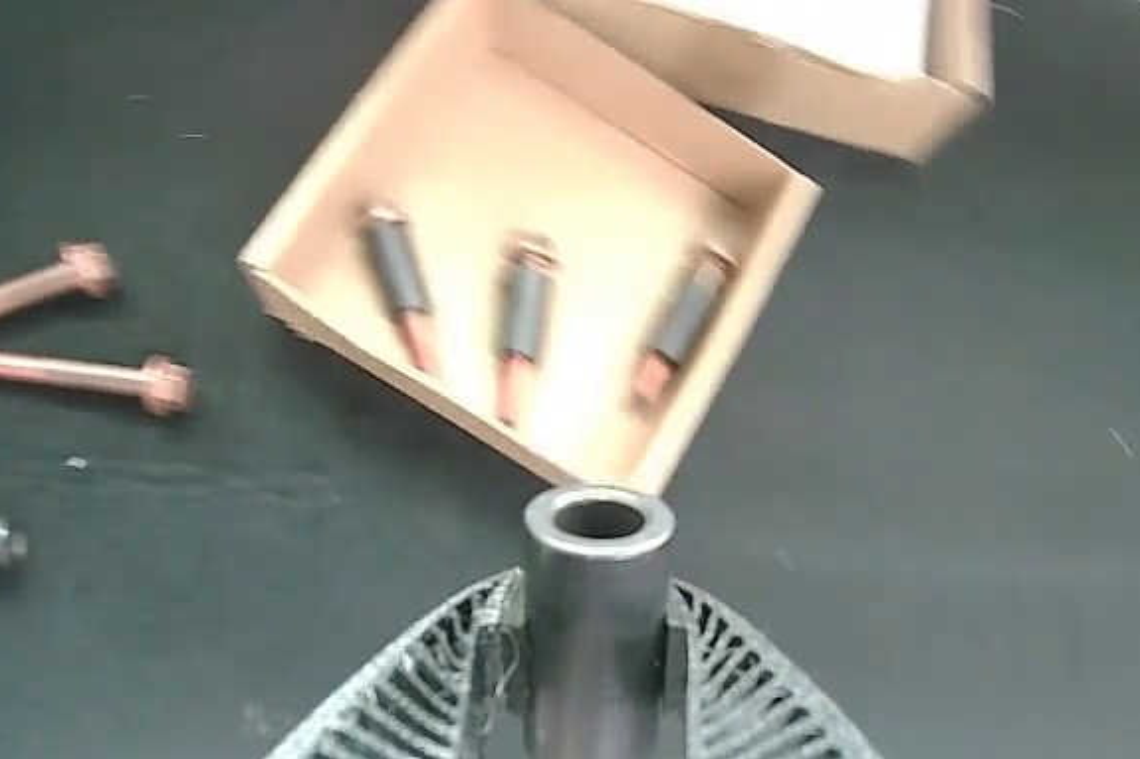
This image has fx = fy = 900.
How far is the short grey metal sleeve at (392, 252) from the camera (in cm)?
33.4
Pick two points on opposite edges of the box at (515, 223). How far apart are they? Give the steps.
Real span ≈ 16.6 cm
Opposite edges: (340, 120), (736, 354)
Span in pixels = sqrt((736 - 340)^2 + (354 - 120)^2) = 460 px
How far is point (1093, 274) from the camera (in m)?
0.436
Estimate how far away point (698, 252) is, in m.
0.373
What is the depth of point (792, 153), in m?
0.410
